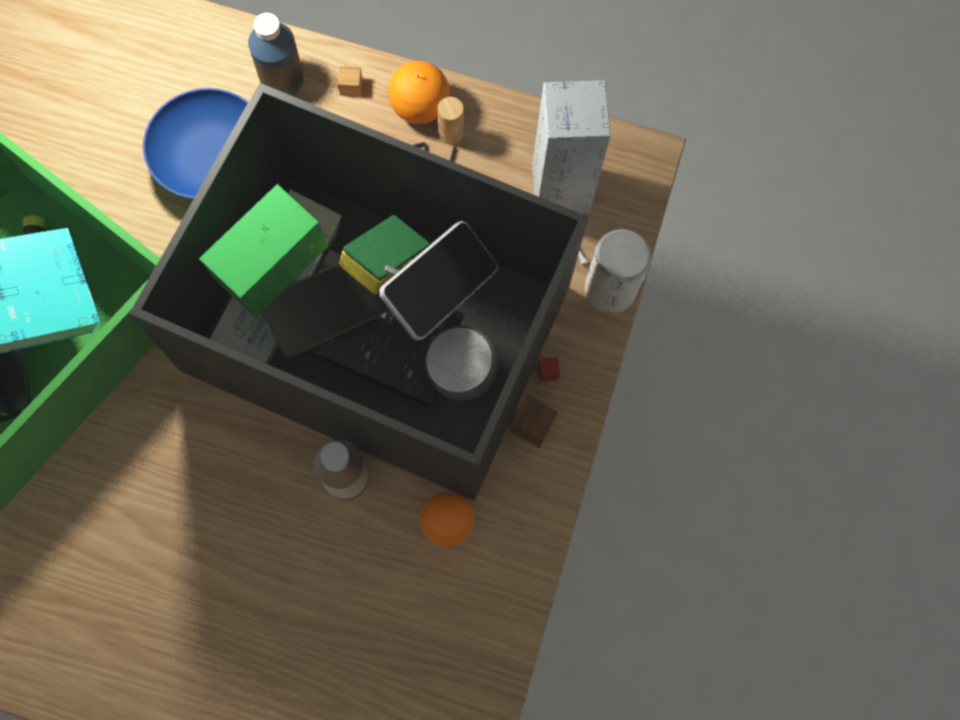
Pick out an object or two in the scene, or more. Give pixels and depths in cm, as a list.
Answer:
- cube [533,421]: 130.7 cm
- sponge [381,252]: 122.8 cm

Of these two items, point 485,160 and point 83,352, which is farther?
point 485,160

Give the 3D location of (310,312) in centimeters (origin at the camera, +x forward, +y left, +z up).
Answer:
(126.0, 19.5, 5.5)

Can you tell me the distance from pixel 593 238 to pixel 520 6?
1.201 meters

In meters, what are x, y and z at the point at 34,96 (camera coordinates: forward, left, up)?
(1.467, 0.596, 0.353)

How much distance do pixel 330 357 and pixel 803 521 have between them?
1207 mm

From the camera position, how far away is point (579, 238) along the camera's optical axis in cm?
118.8

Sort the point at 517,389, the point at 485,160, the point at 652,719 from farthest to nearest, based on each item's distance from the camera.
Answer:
the point at 652,719, the point at 485,160, the point at 517,389

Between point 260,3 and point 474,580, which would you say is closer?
point 474,580

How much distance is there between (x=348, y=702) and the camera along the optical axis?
4.106 ft

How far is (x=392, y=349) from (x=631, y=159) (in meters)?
0.425

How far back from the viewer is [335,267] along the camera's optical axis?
4.149ft

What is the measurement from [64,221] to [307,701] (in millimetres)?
681

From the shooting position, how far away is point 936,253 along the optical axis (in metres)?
2.290

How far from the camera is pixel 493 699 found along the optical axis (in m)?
1.255

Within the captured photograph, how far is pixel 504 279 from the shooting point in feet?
4.596

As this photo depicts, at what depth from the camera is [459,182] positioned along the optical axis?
1229mm

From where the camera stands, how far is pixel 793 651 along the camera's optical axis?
2.051 metres
